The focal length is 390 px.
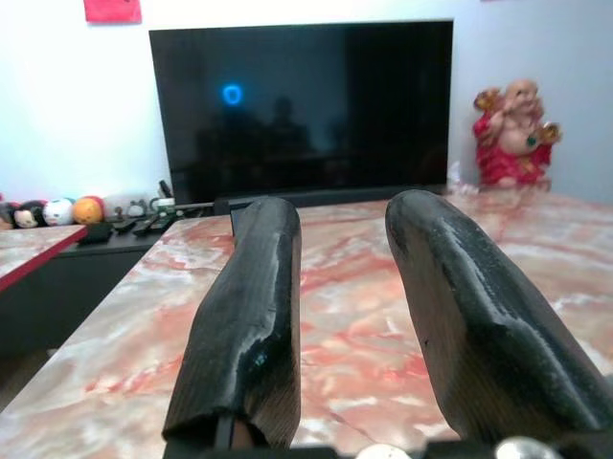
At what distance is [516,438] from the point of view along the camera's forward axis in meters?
0.067

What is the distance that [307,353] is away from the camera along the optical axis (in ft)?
1.166

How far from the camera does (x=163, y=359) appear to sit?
36.4 centimetres

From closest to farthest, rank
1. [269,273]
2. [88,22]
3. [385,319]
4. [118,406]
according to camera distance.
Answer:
[269,273], [118,406], [385,319], [88,22]

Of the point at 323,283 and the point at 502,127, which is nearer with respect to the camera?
the point at 323,283

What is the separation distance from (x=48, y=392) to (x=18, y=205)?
146.3 centimetres

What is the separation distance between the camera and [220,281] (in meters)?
0.068

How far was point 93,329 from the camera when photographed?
1.406 ft

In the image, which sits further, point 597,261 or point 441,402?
point 597,261

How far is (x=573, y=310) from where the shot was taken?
0.390 m

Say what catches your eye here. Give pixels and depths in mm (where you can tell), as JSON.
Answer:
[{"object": "red statue", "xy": [517, 134], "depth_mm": 1426}, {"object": "TV", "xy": [302, 105]}]

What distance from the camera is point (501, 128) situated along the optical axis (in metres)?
1.429

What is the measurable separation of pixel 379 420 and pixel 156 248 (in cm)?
54.5

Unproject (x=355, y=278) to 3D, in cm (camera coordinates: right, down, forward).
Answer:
(6.6, 7.1, 50.5)

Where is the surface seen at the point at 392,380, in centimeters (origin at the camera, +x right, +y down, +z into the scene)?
(7.0, 12.6, 31.2)

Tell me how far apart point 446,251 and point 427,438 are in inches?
9.41

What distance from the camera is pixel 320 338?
0.376m

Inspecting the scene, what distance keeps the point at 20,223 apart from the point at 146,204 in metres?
0.446
